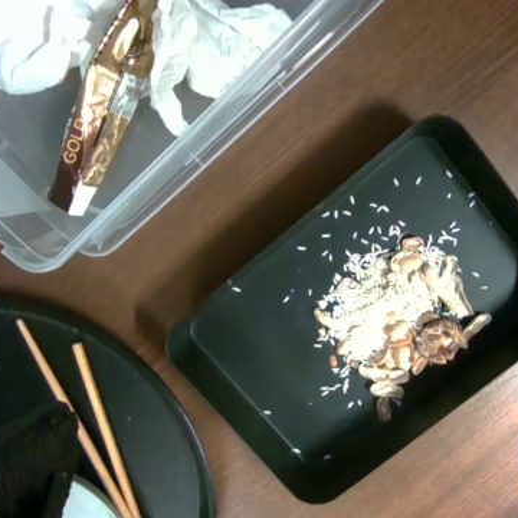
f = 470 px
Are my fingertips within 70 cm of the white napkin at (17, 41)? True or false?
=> true
